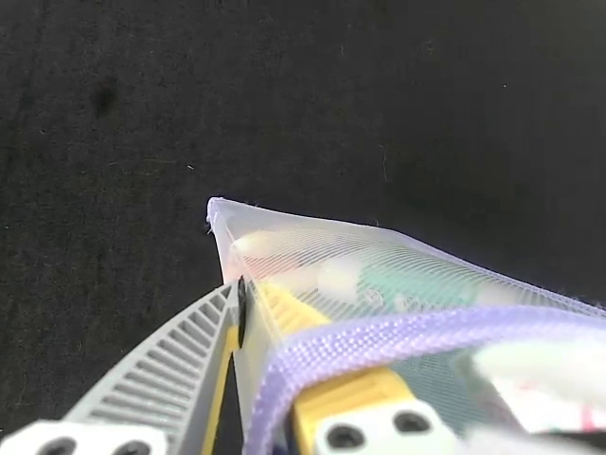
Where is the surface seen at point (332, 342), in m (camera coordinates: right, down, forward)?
(0.009, 0.027, 0.096)

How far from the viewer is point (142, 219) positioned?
26.2cm

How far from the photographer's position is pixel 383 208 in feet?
0.981

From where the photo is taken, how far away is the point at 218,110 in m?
0.273

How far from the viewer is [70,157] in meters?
0.254

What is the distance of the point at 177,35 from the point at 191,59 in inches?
0.64

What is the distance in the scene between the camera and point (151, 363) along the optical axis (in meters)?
0.098

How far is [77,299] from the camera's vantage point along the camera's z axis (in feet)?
0.833

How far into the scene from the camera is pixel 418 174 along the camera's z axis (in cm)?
30.4

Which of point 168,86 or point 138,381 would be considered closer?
point 138,381

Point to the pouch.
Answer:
(398, 275)

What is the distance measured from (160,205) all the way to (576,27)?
1.106ft

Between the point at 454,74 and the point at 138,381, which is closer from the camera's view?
the point at 138,381

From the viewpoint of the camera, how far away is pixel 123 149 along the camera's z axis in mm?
260

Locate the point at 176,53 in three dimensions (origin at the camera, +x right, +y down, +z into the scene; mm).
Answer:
(-72, -104, 267)

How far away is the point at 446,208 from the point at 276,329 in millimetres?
239

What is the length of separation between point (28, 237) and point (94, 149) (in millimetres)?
62
